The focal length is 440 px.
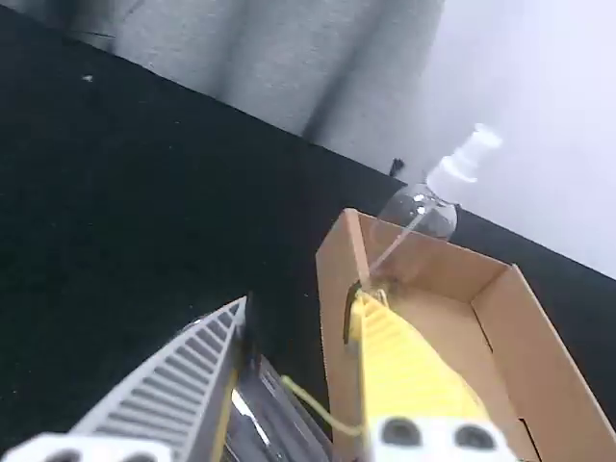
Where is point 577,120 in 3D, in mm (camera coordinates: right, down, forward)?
(312, -117, 489)

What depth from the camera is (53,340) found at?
0.204 meters

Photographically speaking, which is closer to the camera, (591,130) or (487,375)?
(487,375)

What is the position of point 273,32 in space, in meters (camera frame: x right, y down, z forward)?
(-0.025, -0.200, 0.453)

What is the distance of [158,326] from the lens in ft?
0.757

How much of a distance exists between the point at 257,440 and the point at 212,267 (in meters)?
0.117

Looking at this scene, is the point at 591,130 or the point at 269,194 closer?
the point at 269,194

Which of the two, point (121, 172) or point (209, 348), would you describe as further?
point (121, 172)

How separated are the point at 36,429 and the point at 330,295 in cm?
16.9

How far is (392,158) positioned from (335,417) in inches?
14.50

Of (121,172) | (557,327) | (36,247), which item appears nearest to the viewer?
(36,247)

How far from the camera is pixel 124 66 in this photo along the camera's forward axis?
38.3cm

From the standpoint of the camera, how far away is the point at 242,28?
452mm

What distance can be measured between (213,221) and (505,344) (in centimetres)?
22.7

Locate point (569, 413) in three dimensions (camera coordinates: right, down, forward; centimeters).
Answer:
(16.3, 11.3, 26.2)

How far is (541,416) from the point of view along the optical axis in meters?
0.277

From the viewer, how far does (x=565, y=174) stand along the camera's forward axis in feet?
1.723

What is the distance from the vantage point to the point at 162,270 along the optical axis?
0.840ft

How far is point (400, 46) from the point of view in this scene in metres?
0.470

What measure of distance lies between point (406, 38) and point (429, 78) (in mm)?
51

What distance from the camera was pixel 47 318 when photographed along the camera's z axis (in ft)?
0.687

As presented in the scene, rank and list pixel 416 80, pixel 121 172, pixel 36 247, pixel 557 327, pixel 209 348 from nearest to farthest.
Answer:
pixel 209 348 < pixel 36 247 < pixel 121 172 < pixel 557 327 < pixel 416 80

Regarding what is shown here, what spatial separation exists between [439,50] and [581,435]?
14.94 inches
